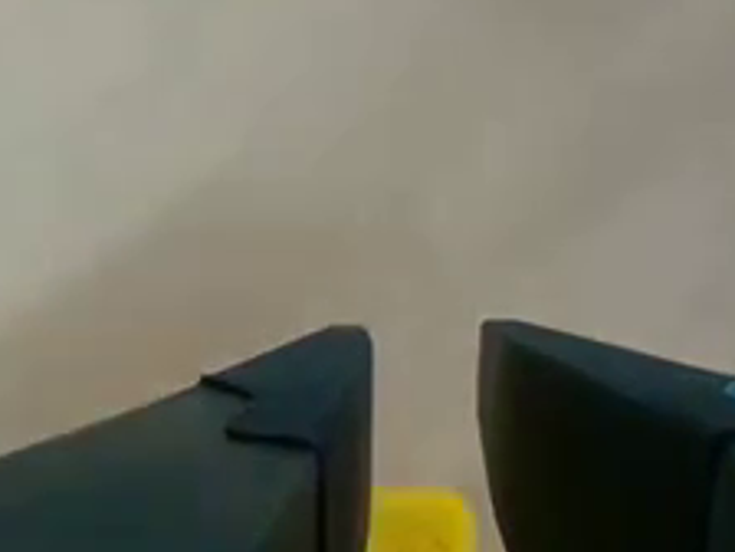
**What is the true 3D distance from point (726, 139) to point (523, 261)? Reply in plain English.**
I get 3.6 inches.

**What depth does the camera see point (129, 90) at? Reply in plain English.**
Roughly 14.1 inches.

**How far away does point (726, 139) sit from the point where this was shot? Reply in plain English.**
It's about 15.9 inches away.

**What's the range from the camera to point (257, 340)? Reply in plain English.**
I'd estimate 14.9 inches.

